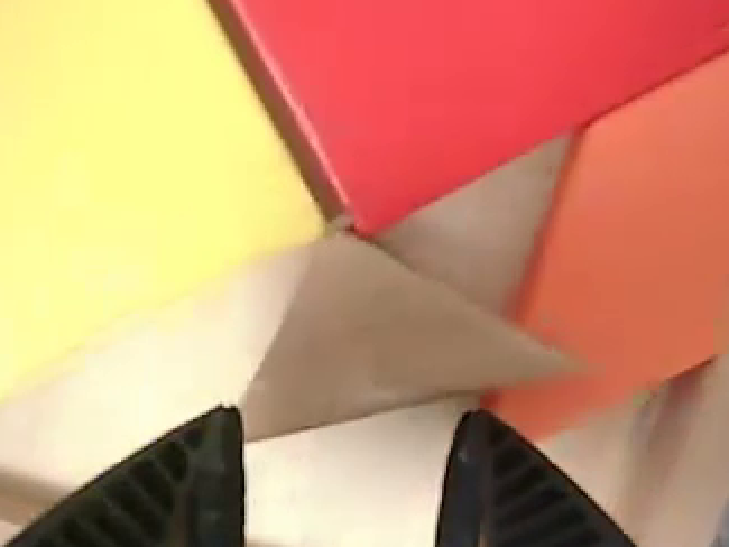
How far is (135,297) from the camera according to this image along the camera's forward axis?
132mm

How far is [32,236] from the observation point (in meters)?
0.13

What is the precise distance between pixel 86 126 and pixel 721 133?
0.08 meters

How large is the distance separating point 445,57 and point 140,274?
0.157ft

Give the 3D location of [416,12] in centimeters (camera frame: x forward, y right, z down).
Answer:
(12.4, 0.6, -3.2)

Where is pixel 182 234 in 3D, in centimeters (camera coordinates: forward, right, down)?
(13.1, -2.4, -0.5)

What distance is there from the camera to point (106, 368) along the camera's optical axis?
0.457 ft

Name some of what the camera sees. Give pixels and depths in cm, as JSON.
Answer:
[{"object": "yellow triangle", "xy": [90, 126], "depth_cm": 12.8}]

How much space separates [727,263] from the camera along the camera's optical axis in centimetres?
13.1

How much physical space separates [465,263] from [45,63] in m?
0.06

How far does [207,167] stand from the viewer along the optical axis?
0.13 meters

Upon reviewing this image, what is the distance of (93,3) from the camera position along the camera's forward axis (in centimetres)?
12.6

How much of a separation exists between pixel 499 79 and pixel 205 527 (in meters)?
0.06

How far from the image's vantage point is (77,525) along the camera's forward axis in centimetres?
10.2

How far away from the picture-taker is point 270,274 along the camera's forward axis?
0.14 meters
